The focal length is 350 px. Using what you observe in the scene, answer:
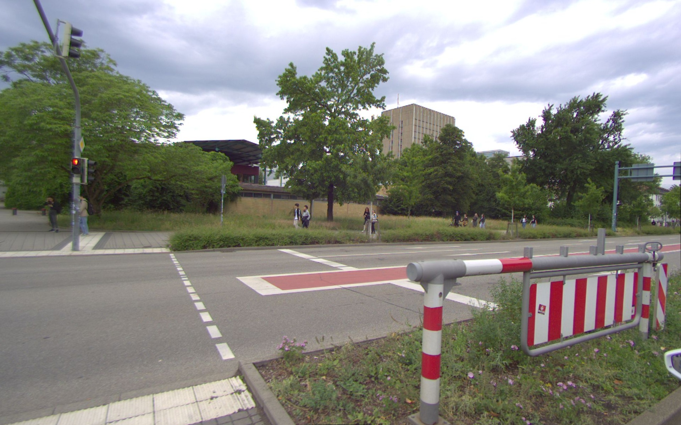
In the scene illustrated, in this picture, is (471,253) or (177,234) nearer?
(177,234)

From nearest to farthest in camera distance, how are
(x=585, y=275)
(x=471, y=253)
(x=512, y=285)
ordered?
(x=585, y=275) < (x=512, y=285) < (x=471, y=253)

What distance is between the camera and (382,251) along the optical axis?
14309mm

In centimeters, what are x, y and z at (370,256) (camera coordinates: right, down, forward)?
(99, 145, 1275)

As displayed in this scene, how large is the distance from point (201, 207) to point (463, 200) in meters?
28.3

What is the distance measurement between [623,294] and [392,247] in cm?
1261

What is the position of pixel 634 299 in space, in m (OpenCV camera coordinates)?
(3.20, 0.89, 3.83)

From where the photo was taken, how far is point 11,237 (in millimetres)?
14069

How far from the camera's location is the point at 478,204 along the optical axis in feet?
165

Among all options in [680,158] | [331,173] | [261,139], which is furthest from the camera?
[680,158]

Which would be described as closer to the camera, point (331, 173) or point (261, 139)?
point (331, 173)

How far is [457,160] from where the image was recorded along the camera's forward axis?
38831mm

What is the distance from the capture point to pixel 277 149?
2700cm

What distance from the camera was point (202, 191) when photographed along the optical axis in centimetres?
2666

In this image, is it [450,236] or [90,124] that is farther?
[450,236]

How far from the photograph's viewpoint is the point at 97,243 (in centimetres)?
1359

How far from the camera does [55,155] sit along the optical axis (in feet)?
48.6

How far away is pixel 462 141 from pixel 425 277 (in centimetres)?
3418

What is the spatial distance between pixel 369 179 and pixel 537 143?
4325cm

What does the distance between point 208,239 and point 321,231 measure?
5373 millimetres

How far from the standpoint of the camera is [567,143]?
166 feet

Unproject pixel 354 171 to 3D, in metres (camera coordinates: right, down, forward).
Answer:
(0.62, -2.30, 19.25)

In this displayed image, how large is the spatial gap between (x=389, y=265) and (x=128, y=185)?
2394cm
